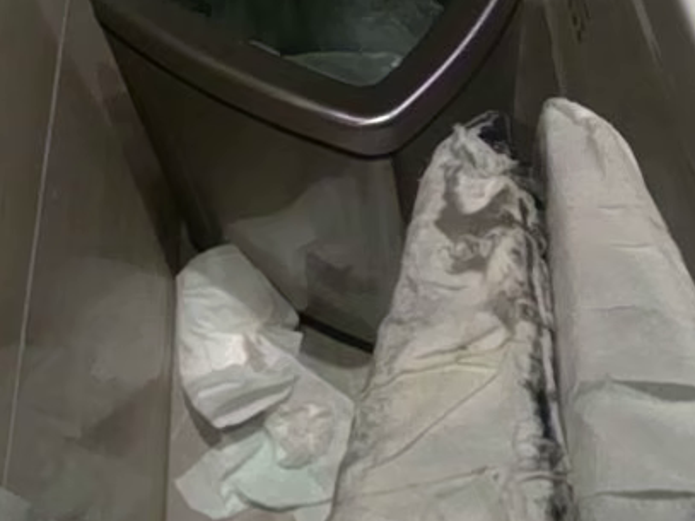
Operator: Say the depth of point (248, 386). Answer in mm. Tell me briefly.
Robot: The camera sees point (248, 386) at a depth of 795 mm.
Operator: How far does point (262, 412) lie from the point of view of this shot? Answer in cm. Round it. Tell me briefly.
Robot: The distance between the lens and point (262, 412) is 80 cm.
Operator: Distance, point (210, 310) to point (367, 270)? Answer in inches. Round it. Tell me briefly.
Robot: The direct distance between point (210, 310) and point (367, 270) works out to 6 in.
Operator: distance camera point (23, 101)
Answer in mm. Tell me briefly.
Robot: The z-distance from the camera to point (23, 101) is 590 mm.
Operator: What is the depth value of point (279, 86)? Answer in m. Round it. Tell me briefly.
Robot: The distance from the camera to point (279, 86) is 0.61 m.
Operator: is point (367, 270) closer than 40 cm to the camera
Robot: no
